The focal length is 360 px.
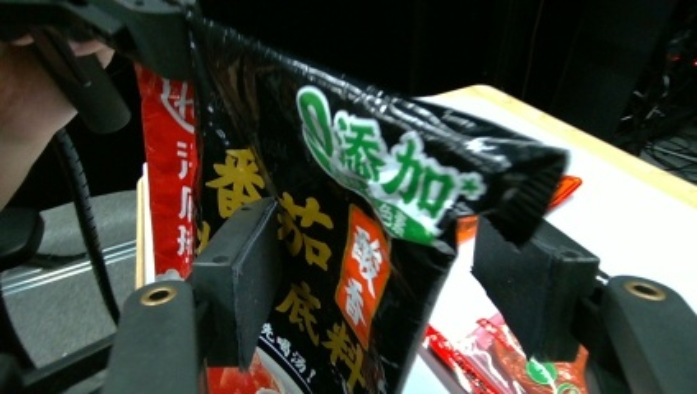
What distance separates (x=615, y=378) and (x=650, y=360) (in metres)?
0.016

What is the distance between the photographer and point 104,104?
0.195m

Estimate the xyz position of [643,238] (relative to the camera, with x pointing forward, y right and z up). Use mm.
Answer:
(327, 273, -39)

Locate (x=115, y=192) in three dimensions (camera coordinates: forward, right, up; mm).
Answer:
(1569, -1024, 18)

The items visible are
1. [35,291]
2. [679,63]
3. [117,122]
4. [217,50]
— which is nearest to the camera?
[217,50]

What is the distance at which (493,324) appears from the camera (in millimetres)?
252

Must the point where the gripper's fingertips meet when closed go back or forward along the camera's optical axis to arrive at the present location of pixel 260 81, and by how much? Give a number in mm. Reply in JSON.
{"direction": "back", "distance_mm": 24}

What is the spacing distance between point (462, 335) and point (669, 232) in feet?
0.781

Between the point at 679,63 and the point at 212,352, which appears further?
the point at 679,63

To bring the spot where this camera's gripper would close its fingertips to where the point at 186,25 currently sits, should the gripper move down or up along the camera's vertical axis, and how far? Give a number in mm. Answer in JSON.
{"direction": "up", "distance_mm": 55}

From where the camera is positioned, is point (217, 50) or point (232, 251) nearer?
point (232, 251)

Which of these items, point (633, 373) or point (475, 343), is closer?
point (633, 373)

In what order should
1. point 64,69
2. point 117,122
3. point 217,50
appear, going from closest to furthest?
point 217,50
point 64,69
point 117,122

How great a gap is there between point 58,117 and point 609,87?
170.5 cm

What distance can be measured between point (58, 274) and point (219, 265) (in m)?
1.545

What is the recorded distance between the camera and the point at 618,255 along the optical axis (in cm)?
31.3

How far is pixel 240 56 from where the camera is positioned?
0.090m

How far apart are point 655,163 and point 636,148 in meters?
0.090

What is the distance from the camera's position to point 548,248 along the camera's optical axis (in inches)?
2.76

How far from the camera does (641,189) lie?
38.0 cm

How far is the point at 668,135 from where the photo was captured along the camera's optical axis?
1.632 meters

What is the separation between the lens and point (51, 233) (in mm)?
1394

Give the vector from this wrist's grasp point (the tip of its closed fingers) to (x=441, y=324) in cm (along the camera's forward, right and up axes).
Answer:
(15.8, 6.2, -9.0)

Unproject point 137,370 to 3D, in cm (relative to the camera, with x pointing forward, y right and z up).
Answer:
(4.8, -2.9, -2.4)

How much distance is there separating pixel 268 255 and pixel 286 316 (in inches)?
1.56

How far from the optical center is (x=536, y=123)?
19.83 inches

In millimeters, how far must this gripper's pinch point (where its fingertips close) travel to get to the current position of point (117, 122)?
179
